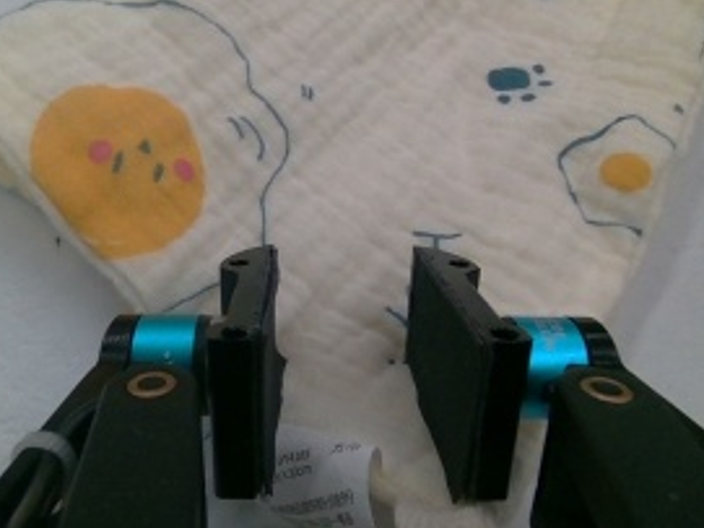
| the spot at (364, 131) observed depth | 132 mm |
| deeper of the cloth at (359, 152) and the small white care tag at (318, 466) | the cloth |
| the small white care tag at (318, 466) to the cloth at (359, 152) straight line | 73 mm |
